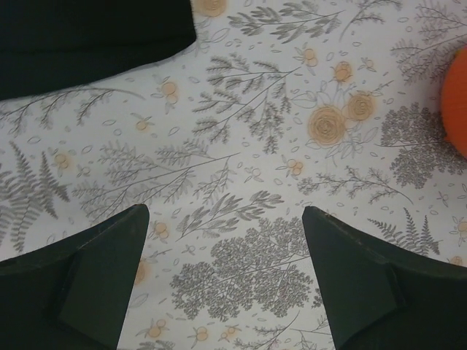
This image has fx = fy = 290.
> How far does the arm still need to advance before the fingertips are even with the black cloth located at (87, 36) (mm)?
155
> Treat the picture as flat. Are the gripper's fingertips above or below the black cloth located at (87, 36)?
below
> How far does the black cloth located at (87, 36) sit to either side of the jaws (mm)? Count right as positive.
-115
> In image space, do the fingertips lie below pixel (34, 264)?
no
